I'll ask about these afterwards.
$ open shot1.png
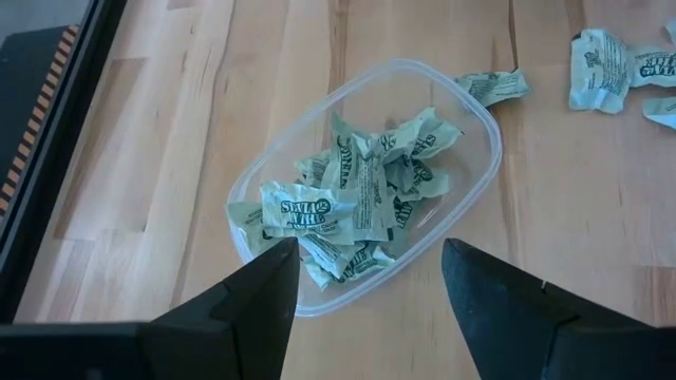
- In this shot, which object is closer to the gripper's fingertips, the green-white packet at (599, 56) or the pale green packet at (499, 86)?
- The pale green packet
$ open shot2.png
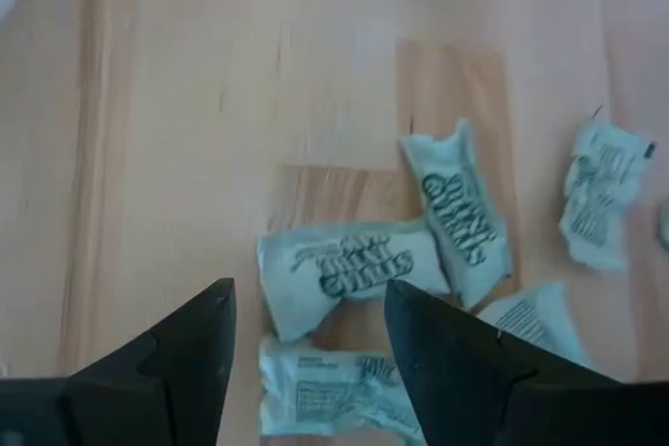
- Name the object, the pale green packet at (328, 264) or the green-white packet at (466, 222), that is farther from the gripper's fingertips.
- The green-white packet
